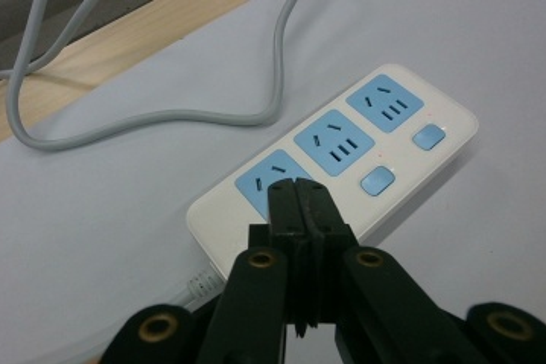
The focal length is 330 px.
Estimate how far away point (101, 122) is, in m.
0.245
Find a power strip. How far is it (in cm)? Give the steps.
Pixel: (341, 163)
Endpoints: (297, 126), (373, 231)
Apparent span = sqrt((373 - 297)^2 + (231 - 126)^2) = 130 px
Actual span: about 7.3 cm
Distance = focal length * actual span / apparent span = 330 * 7.3 / 130 = 18.5 cm
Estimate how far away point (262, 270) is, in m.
0.069
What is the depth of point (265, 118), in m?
0.228
